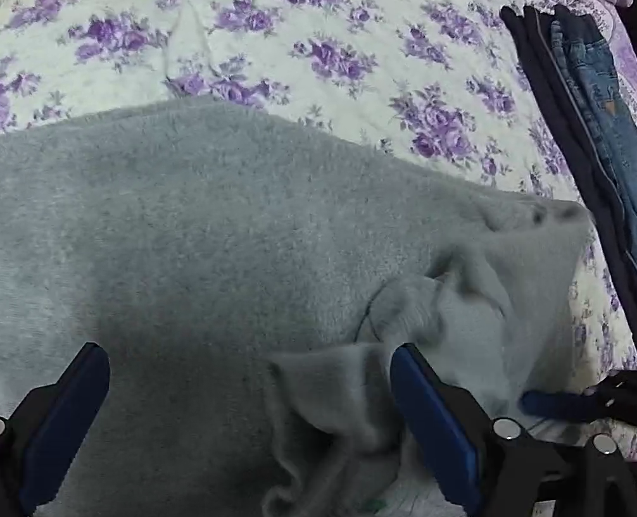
Based on this photo, what's the distance between the surface at (392,208) and the surface at (123,332) (m)? Number only. 0.145
From the camera, how far is the surface at (321,502) (m)? Number only. 0.129
Which one is more in the foreground, the surface at (48,26) or the surface at (123,332)? surface at (123,332)
